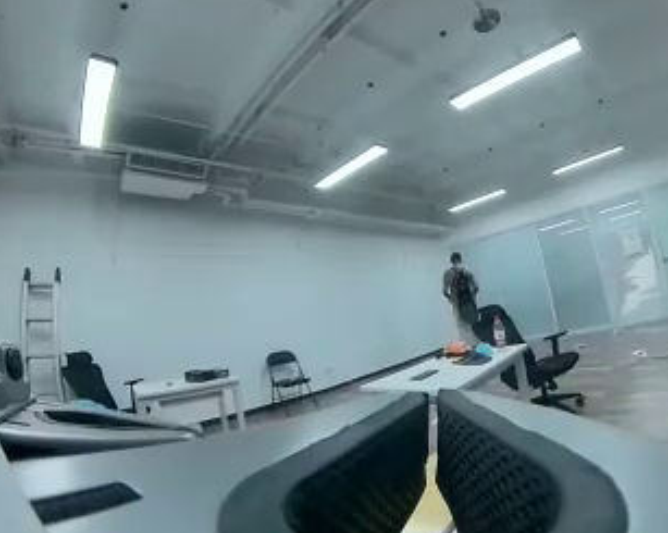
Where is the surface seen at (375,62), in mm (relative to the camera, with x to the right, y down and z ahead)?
(339, -2167, 3121)

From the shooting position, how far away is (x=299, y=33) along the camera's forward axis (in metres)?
2.513

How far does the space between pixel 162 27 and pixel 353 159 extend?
228.5cm

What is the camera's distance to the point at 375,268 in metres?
6.180

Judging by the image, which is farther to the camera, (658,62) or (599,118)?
(599,118)

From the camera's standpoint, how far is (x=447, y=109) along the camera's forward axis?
4.036m

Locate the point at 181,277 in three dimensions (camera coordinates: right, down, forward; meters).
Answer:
(-1.976, 0.161, 4.363)

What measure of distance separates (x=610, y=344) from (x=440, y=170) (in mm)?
4462

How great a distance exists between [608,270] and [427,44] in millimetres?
4856

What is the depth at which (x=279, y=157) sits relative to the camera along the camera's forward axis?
511.0 centimetres

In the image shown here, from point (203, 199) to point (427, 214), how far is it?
14.627ft

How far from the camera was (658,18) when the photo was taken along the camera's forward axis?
1.815 meters

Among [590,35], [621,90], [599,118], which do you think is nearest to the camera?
[590,35]

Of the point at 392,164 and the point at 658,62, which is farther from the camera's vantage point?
the point at 392,164

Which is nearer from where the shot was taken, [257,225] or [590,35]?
[590,35]

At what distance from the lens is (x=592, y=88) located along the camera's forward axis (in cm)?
326.2

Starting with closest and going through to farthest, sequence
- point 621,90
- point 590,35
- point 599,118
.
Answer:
point 590,35 < point 621,90 < point 599,118

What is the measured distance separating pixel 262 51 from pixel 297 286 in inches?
132.95

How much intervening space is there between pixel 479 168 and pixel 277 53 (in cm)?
490.0

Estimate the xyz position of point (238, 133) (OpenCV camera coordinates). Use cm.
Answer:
(-119.7, -154.0, 386.1)

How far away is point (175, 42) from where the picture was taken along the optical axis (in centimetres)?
249.0

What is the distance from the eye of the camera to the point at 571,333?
4.992m

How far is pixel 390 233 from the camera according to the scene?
659.0 centimetres
